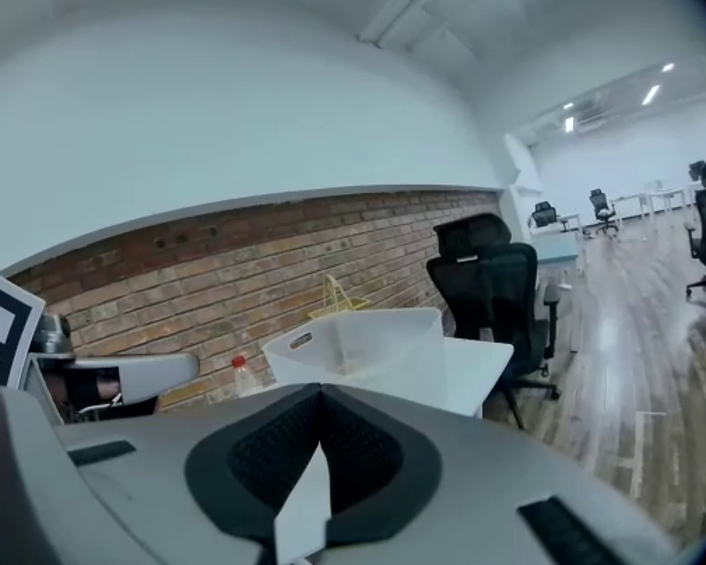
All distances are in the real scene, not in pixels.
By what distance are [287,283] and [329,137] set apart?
64.9 cm

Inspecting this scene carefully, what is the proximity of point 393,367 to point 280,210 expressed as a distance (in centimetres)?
74.4

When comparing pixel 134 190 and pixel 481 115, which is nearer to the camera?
pixel 134 190

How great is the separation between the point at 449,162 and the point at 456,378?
148.0 cm

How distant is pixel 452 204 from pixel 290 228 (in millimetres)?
1335

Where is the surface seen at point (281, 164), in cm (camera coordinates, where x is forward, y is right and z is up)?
(66.7, -24.8, 42.7)

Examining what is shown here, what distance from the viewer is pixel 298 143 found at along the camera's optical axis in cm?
70.9

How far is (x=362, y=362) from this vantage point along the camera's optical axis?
0.609 meters

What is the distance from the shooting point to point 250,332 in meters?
0.697

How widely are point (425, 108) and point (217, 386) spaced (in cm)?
213.2

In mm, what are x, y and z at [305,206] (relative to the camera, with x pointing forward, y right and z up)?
(858, -200, 329)

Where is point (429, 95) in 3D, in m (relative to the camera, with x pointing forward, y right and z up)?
(1.426, 0.712, 1.584)

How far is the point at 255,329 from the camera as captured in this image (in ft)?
2.317

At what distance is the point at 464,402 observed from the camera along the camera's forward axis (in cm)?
42.1

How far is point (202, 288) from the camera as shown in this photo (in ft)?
2.009

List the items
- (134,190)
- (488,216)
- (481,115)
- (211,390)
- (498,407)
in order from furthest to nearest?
1. (481,115)
2. (498,407)
3. (488,216)
4. (211,390)
5. (134,190)

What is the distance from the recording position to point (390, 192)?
116.1 cm

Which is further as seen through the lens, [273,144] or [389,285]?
[389,285]

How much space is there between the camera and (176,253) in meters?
0.568

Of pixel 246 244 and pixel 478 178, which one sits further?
pixel 478 178

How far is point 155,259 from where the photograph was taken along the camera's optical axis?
1.724ft

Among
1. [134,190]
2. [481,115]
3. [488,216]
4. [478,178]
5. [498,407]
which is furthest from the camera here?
[481,115]

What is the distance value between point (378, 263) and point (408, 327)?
0.618m
